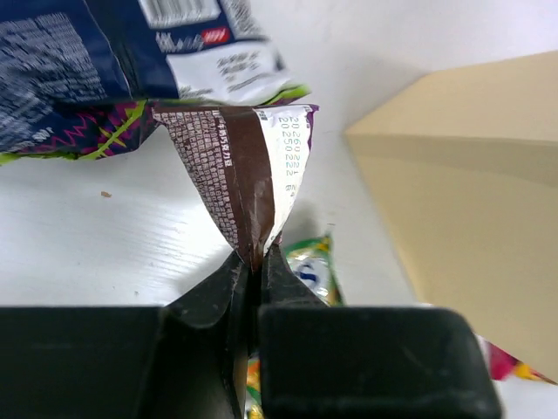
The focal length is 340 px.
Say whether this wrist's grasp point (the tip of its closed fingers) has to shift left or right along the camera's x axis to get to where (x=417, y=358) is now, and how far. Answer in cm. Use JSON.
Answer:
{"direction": "right", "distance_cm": 1.9}

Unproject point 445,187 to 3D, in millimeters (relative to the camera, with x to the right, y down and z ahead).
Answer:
(114, -17, 225)

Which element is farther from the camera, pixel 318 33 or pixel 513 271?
pixel 318 33

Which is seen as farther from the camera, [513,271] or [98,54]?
[513,271]

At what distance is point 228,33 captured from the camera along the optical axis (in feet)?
0.61

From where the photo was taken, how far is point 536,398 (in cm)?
48.5

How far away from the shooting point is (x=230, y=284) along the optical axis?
0.316ft

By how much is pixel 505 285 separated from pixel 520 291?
1.0 cm

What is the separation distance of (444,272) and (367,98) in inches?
6.44

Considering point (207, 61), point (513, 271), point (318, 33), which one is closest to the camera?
point (207, 61)

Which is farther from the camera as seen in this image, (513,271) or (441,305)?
(441,305)

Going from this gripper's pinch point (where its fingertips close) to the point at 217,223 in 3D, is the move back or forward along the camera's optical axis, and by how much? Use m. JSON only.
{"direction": "back", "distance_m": 0.030}

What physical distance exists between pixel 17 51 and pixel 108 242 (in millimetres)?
145

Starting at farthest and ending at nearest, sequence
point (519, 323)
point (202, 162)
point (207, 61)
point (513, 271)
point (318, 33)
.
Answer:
point (318, 33) > point (519, 323) > point (513, 271) > point (207, 61) > point (202, 162)

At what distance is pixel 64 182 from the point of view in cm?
23.6

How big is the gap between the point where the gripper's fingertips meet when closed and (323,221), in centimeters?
17.0

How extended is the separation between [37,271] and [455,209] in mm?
294

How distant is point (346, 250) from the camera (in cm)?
32.5

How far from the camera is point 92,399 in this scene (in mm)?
29

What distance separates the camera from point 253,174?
11.8cm

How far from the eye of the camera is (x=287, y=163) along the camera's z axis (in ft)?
0.40

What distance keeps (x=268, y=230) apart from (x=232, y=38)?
0.401 feet

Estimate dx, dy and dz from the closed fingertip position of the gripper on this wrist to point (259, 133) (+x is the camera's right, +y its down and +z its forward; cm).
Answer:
(0.1, -4.4, -3.1)

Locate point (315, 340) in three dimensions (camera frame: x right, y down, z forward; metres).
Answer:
(0.004, 0.012, 0.032)

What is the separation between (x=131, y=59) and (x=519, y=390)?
0.60 meters

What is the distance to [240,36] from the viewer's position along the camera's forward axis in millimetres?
188

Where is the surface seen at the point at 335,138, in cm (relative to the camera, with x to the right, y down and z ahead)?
(5.5, -6.5, 29.8)
